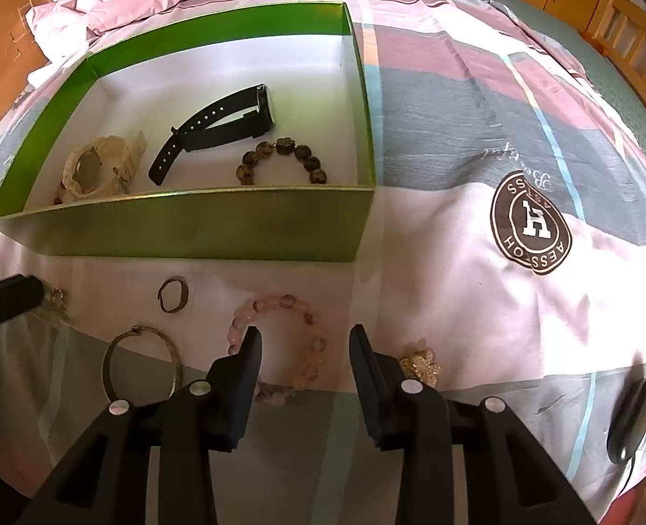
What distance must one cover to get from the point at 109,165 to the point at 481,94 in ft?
1.169

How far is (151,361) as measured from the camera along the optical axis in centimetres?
13.9

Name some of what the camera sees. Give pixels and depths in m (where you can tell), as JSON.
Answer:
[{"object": "thin round metal bangle", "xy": [143, 364]}, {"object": "small dark ring", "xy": [173, 295]}, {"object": "soft bedspread", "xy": [473, 112], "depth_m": 0.207}, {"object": "perforated strap", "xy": [219, 130], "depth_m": 0.174}]

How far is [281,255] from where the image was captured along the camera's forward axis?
153 mm

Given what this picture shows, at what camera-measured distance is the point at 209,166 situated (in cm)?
18.3

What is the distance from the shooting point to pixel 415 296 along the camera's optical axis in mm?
153

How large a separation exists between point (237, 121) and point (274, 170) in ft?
0.143

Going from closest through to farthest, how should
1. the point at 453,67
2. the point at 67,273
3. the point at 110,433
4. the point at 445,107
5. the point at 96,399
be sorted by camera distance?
the point at 110,433, the point at 96,399, the point at 67,273, the point at 445,107, the point at 453,67

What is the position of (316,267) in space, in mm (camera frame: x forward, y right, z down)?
(159, -4, 3)

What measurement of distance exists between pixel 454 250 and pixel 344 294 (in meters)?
0.072

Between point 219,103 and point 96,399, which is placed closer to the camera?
point 96,399

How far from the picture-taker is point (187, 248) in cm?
14.4

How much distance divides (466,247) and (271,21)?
0.236m

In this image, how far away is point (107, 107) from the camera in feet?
0.715

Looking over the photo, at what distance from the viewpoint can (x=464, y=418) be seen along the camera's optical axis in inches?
2.64

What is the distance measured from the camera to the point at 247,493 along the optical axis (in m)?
0.115

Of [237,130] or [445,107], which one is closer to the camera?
[237,130]

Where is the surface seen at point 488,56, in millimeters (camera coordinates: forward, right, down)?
(256, 225, -272)
